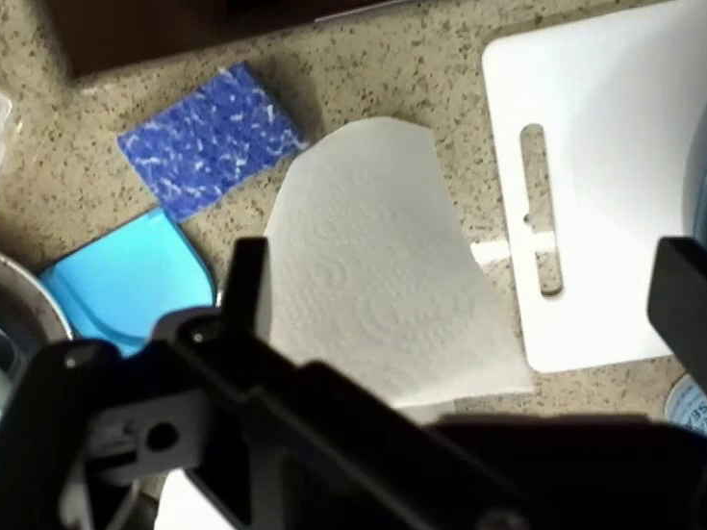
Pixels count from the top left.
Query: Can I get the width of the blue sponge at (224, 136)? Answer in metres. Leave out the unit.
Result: 0.064
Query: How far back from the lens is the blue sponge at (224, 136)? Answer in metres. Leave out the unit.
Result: 0.443
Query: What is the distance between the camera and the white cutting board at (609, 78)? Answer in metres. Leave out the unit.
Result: 0.441
